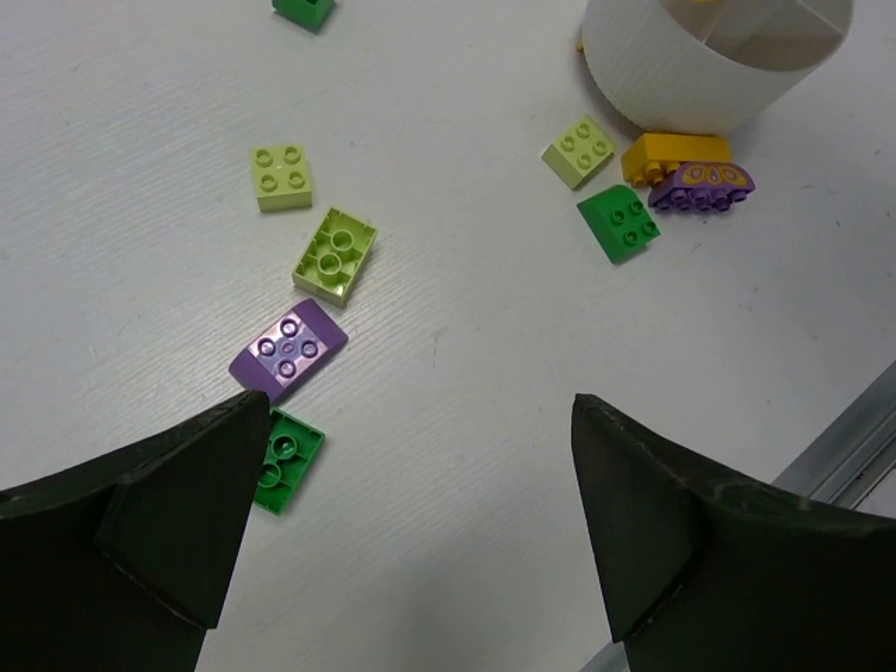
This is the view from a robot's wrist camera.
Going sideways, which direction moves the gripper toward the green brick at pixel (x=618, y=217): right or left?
right
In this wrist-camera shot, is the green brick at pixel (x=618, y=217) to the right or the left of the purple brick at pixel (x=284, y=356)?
right
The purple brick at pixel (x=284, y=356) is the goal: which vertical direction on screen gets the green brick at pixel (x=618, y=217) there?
down
